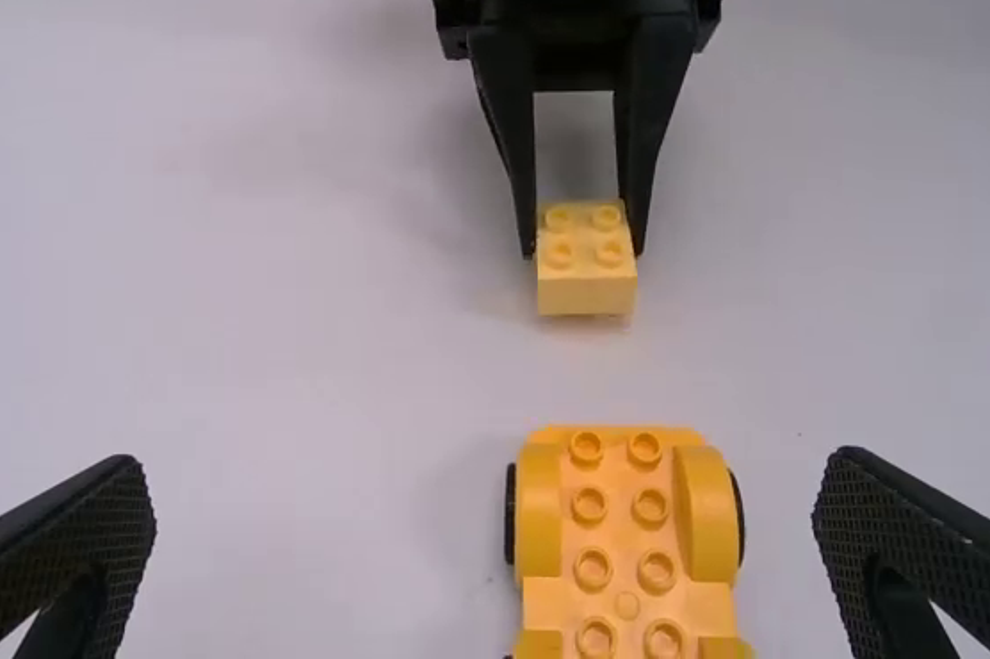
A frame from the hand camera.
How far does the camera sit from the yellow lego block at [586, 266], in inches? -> 9.1
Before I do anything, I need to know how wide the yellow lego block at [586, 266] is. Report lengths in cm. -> 3.2
